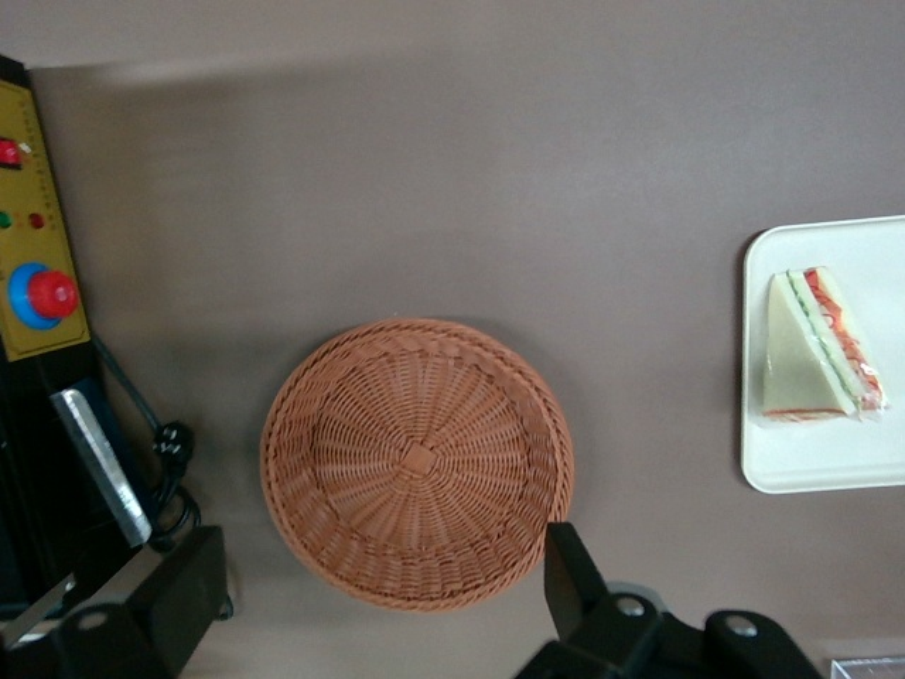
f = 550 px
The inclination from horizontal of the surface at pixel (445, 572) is 53 degrees.
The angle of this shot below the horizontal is 79 degrees.
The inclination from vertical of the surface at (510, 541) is 34 degrees.
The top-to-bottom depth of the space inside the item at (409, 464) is 44 mm.
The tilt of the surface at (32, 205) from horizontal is 86 degrees.
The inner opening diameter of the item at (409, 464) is 277 mm.
